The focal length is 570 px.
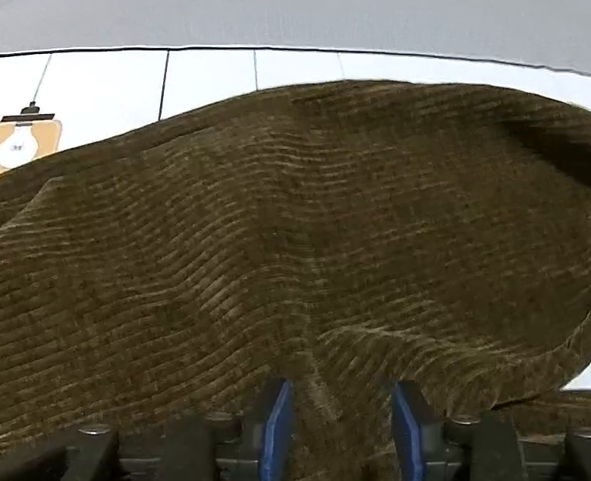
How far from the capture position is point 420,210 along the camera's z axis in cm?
33.5

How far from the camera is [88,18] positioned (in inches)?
17.16

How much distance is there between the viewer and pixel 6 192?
29.4 cm

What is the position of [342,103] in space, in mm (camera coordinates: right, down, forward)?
(31, -94, 377)

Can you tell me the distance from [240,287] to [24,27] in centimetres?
33.3

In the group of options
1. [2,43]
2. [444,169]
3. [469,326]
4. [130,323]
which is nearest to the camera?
[130,323]

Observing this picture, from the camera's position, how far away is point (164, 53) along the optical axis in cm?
41.3

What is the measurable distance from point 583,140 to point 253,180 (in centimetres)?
23.6

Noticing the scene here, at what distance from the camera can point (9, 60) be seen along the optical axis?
395mm

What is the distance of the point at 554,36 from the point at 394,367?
0.431 m

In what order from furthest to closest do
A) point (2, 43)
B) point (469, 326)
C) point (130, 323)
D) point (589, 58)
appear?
point (589, 58) → point (2, 43) → point (469, 326) → point (130, 323)

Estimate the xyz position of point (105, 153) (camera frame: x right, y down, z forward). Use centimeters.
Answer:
(-11.6, -5.3, 32.6)

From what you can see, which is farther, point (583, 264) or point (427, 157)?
point (427, 157)

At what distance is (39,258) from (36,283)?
14 millimetres

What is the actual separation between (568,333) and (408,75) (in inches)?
9.49

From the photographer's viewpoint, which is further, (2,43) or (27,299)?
(2,43)

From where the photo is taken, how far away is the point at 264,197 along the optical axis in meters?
0.309

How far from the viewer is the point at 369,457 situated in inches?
8.63

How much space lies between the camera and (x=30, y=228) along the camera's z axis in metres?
0.279

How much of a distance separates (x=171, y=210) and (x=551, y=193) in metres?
0.247

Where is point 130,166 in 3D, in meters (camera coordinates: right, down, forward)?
(-0.098, -0.043, 0.320)

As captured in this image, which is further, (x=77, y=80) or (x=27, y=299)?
(x=77, y=80)

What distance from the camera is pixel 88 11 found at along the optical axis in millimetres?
442
